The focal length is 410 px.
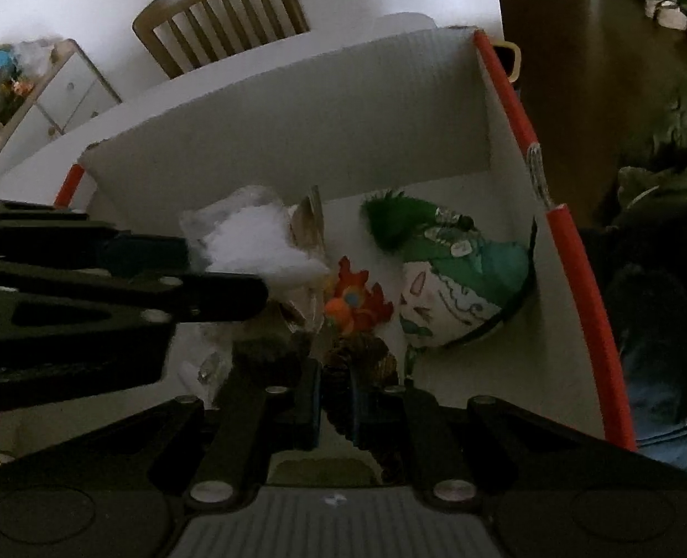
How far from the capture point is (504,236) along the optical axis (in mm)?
240

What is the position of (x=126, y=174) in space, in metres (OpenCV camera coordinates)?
(-0.158, -0.076, 0.265)

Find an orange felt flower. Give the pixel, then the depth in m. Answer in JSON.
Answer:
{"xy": [355, 301], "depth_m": 0.231}

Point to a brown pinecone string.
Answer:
(366,356)

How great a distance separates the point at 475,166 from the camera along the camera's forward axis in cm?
26.8

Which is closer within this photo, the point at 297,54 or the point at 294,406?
the point at 294,406

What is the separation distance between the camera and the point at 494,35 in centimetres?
116.6

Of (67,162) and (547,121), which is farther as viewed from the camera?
(547,121)

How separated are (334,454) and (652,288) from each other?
1.338 ft

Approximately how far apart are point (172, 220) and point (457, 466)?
0.991 ft

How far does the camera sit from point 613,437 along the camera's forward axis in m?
0.086

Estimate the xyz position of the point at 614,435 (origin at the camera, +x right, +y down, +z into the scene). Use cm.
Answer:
(7.1, 4.2, 8.6)

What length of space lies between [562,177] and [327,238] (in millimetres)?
1138

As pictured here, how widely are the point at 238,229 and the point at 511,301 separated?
126 mm

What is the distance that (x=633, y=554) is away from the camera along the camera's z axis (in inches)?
1.37

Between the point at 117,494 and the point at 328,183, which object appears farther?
the point at 328,183

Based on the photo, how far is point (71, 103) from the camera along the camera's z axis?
102.9 cm

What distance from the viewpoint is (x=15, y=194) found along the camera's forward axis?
22.34 inches

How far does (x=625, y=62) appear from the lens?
4.294 feet

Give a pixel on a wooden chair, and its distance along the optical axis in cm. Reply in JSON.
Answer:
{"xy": [228, 8], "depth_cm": 94.6}

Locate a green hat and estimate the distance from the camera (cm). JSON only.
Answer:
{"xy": [449, 279], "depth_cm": 18.8}
